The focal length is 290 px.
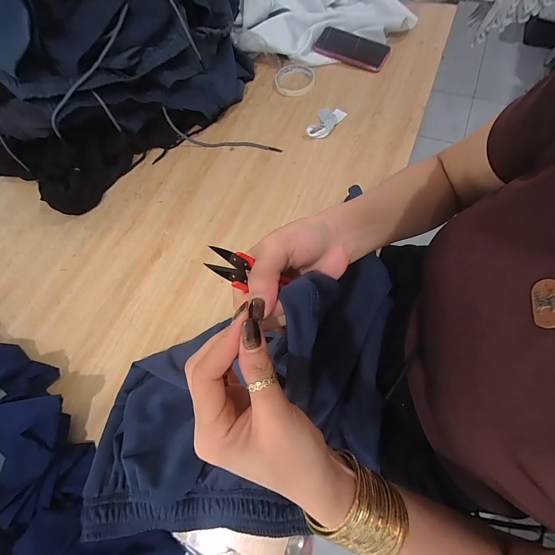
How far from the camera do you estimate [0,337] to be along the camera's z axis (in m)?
0.458

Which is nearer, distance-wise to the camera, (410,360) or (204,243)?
(410,360)

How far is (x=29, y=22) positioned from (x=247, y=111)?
36.0cm

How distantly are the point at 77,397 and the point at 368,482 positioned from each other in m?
0.418

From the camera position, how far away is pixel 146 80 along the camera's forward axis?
494 mm

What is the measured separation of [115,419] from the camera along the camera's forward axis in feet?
1.233

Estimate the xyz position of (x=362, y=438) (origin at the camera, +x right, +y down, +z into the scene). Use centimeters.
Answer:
(9.9, 18.9, 33.6)

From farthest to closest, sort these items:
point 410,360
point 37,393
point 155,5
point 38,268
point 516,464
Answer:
point 38,268 → point 155,5 → point 37,393 → point 410,360 → point 516,464

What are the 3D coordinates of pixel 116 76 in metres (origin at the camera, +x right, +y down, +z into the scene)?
(-0.266, -0.333, 0.475)

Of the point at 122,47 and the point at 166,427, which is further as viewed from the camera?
the point at 122,47

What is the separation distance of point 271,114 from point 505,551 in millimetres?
717

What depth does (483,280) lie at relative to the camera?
0.676ft

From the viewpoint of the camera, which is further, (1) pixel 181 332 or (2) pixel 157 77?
(2) pixel 157 77

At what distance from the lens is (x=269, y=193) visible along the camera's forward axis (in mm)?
537

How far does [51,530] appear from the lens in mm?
329

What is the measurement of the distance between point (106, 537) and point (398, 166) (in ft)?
2.267

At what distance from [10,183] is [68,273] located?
272 mm

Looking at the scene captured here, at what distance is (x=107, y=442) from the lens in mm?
362

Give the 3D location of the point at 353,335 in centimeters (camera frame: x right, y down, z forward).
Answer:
(10.2, 7.8, 38.6)

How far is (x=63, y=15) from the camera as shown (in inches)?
16.01

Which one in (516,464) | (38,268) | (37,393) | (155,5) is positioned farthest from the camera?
(38,268)

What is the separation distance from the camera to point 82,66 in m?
0.450

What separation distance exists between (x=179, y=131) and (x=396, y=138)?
1.433 ft
